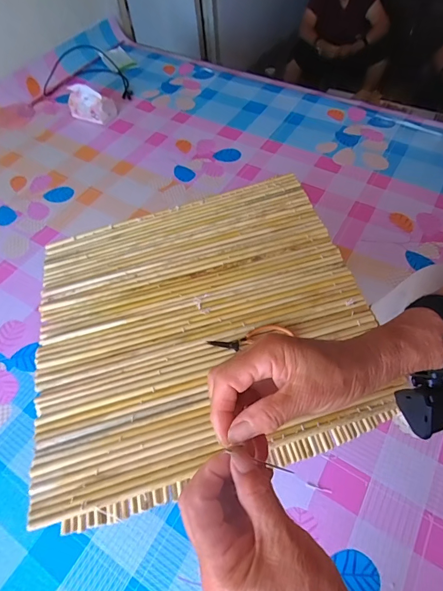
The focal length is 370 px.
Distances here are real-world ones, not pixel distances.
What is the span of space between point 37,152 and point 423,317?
122.1 centimetres

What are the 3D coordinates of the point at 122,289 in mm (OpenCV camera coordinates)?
(-150, -10, 572)

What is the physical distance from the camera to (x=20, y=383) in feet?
2.58

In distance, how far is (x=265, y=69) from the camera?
2165 millimetres

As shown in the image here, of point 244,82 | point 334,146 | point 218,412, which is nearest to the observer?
point 218,412

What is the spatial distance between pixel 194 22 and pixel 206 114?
118.6cm

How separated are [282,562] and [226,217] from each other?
1.671ft

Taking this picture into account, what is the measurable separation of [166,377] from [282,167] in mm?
783

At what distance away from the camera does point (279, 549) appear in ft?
0.68

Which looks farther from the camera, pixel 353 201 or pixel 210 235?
pixel 353 201

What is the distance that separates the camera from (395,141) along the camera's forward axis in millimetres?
1042

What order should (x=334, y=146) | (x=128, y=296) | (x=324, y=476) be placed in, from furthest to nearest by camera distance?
(x=334, y=146)
(x=324, y=476)
(x=128, y=296)

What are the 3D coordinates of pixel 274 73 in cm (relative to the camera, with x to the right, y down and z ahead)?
(31.9, -133.1, 215.4)

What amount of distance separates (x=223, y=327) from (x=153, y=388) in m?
0.13

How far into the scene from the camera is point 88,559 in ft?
2.08

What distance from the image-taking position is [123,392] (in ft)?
1.60

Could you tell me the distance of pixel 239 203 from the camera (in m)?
0.64

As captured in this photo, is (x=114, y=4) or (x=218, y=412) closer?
(x=218, y=412)

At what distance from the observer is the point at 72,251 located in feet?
2.04

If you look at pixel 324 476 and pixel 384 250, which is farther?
pixel 384 250

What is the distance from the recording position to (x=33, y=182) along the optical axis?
113.7cm

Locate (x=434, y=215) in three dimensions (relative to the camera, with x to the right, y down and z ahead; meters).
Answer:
(0.543, -0.204, 0.911)

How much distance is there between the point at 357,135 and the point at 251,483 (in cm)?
109.9
